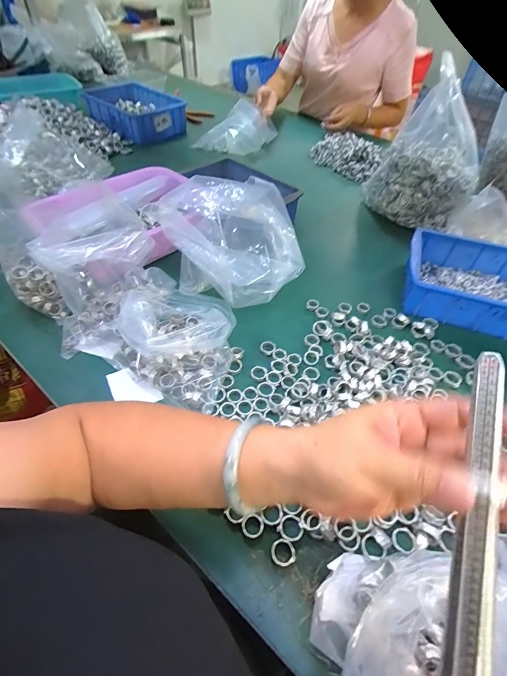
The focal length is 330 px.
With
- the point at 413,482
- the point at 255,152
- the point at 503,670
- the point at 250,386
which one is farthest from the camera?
the point at 255,152

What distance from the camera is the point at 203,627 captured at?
0.198 meters

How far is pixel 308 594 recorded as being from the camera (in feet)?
1.008

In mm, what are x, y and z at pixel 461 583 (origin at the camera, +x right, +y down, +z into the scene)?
(103, 121, 165)

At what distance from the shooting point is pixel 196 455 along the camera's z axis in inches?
9.63

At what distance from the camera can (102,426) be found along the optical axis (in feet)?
0.889

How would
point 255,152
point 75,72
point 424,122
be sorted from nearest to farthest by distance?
point 424,122 → point 255,152 → point 75,72

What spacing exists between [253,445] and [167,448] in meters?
0.072

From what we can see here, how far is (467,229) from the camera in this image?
0.690m

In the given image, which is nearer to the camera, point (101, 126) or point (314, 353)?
point (314, 353)

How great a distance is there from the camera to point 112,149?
925mm

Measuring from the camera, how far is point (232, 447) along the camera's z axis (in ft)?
0.767

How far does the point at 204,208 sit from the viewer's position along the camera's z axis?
52.0 centimetres

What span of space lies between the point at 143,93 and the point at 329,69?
1.983 feet

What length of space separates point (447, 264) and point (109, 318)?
60.8 cm

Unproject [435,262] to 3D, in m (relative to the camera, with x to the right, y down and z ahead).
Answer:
(0.348, -0.144, 0.639)

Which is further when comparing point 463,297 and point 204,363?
point 463,297

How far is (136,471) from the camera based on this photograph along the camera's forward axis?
0.834 ft

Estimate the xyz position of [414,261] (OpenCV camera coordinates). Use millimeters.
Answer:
(268, -127, 555)

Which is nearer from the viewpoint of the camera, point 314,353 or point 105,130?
point 314,353

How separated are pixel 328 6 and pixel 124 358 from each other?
4.156 ft

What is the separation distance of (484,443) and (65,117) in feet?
3.636

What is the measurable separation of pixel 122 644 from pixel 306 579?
20.8cm
